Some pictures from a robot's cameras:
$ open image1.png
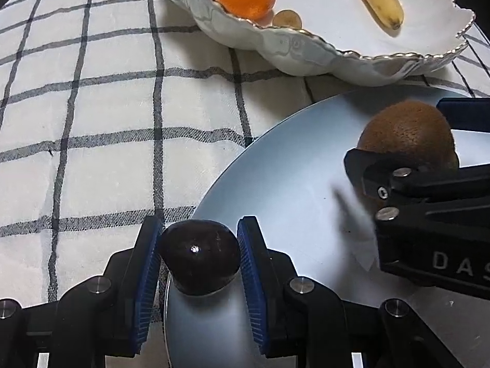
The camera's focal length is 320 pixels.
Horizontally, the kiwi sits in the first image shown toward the right.
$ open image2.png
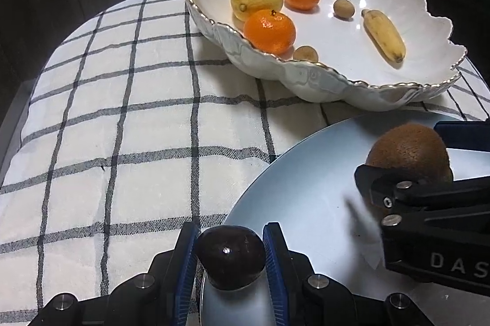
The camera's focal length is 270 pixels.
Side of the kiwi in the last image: right.
